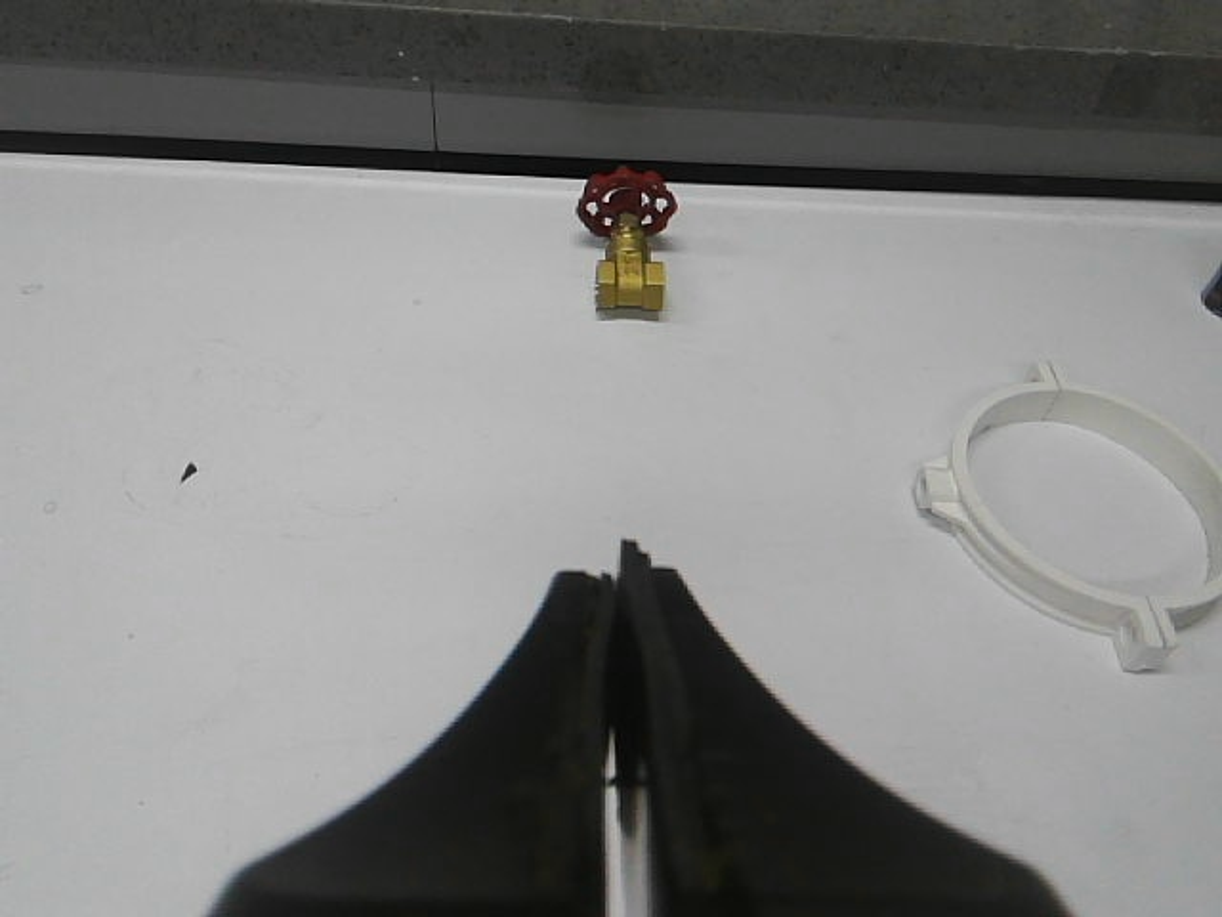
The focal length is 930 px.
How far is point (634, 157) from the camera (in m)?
0.560
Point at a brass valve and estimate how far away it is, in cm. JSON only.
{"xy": [625, 205], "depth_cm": 49.3}
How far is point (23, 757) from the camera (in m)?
0.307
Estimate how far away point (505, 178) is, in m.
0.550
